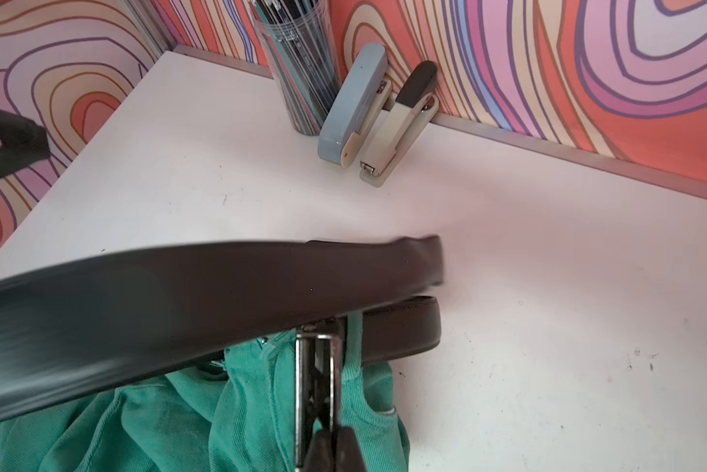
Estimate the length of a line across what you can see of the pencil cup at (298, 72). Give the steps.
Actual size ≈ 7.8 cm
Edges: (275, 80), (335, 62)
Size in the image = sqrt((335 - 275)^2 + (80 - 62)^2) = 63 px
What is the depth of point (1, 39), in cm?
46.6
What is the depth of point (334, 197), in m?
0.43
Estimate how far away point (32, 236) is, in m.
0.50
